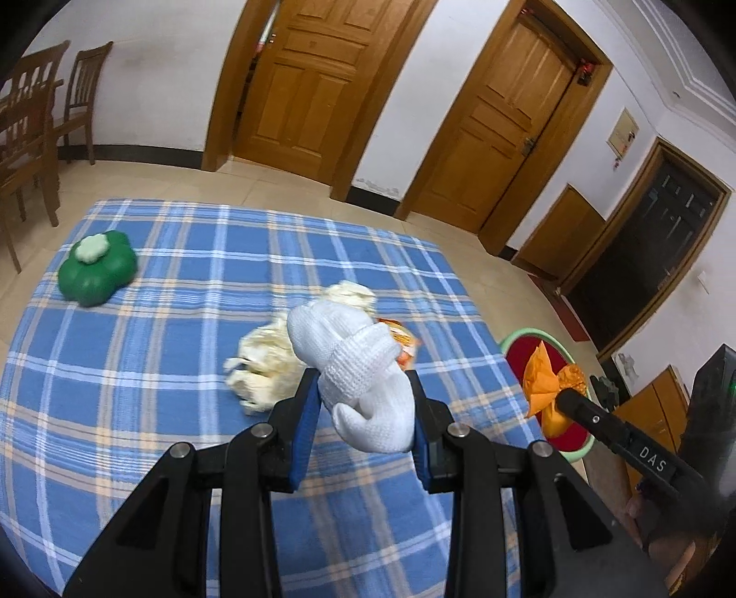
1. Farther one, the spot at [555, 322] or the spot at [589, 275]?
the spot at [589, 275]
2. Camera-to-spot at [363, 206] range? Roughly is fine.
6 ft
3. Which is closest to the camera between the spot at [502, 212] and the spot at [345, 264]?
the spot at [345, 264]
4. Identify the one closer to the camera: the spot at [153, 441] or the spot at [536, 126].
the spot at [153, 441]
